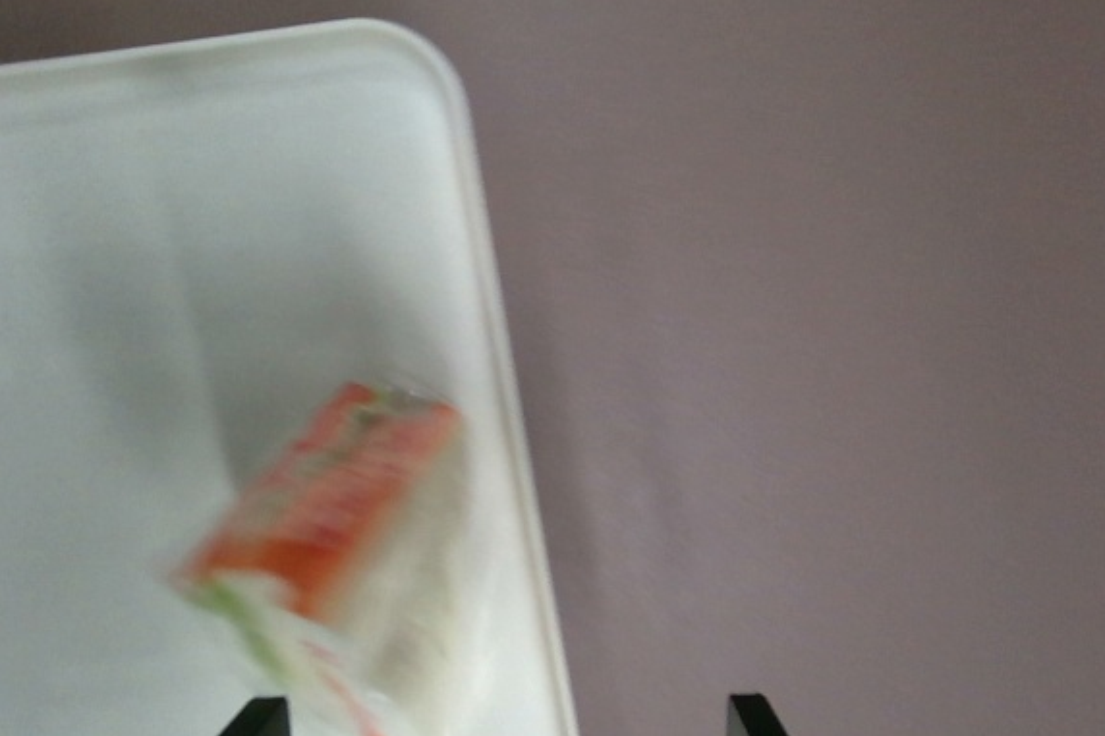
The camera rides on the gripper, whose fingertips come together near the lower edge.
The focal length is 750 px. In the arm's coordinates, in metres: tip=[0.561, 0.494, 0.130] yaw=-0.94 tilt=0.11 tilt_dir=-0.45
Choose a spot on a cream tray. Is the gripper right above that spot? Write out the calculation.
Cream tray: at (111, 273)
Going straight down, the gripper lands at: (507, 561)
Gap right in the picture ≈ -0.138 m
Gap up in the picture ≈ 0.109 m
Picture right, in the arm's axes = (cos(yaw), sin(yaw)) = (cos(-0.94), sin(-0.94)) = (0.590, -0.808)
Picture up, in the arm's axes = (-sin(yaw), cos(yaw)) = (0.808, 0.590)
Move = gap right × picture right + gap up × picture up = -0.138 × (0.590, -0.808) + 0.109 × (0.808, 0.590) = (0.007, 0.176) m
Goal = tip + move = (0.561, 0.494) + (0.007, 0.176) = (0.568, 0.670) m
Distance to move = √(0.007² + 0.176²) = 0.176 m
Lined up (within 0.02 m)? 0.176 ≥ 0.02, so no
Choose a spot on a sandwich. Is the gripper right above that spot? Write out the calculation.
Sandwich: at (352, 572)
Going straight down, the gripper lands at: (507, 561)
Gap right in the picture ≈ -0.040 m
Gap up in the picture ≈ 0.019 m
Picture right, in the arm's axes = (cos(yaw), sin(yaw)) = (cos(-0.94), sin(-0.94)) = (0.590, -0.808)
Picture up, in the arm's axes = (-sin(yaw), cos(yaw)) = (0.808, 0.590)
Move = gap right × picture right + gap up × picture up = -0.040 × (0.590, -0.808) + 0.019 × (0.808, 0.590) = (-0.008, 0.044) m
Goal = tip + move = (0.561, 0.494) + (-0.008, 0.044) = (0.553, 0.538) m
Distance to move = √((-0.008)² + 0.044²) = 0.045 m
Lined up (within 0.02 m)? 0.045 ≥ 0.02, so no
